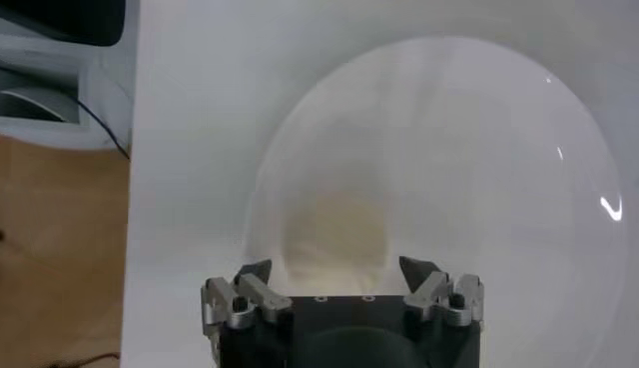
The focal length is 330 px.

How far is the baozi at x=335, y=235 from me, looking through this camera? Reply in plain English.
I'd estimate 25.8 centimeters.

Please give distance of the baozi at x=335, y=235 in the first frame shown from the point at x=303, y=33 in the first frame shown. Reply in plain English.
15.9 centimeters or so.

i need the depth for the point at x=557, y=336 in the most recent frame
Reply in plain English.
29.1 centimeters.

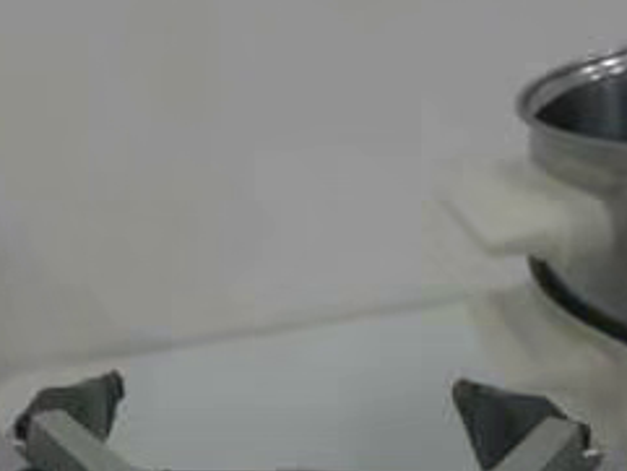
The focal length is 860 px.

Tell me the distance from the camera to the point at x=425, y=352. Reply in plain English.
Somewhere near 65.3 centimeters.

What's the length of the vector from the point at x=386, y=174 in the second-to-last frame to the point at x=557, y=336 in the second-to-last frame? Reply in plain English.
21.5 centimeters

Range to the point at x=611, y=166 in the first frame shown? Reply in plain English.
Roughly 26.9 centimeters.

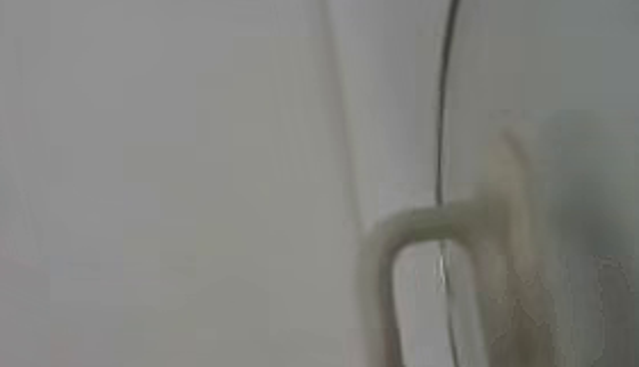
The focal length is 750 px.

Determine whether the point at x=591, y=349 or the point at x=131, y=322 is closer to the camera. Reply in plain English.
Pretty sure it's the point at x=591, y=349.

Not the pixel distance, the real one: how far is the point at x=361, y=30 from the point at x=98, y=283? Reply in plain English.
~24.9 centimeters

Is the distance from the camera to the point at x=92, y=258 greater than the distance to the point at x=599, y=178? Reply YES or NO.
YES

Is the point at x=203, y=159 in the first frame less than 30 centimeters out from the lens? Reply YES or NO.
YES

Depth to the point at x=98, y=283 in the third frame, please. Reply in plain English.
52.3 centimeters from the camera.

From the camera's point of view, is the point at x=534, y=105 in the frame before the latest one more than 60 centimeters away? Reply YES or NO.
NO

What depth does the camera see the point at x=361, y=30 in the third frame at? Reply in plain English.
Roughly 46.2 centimeters.

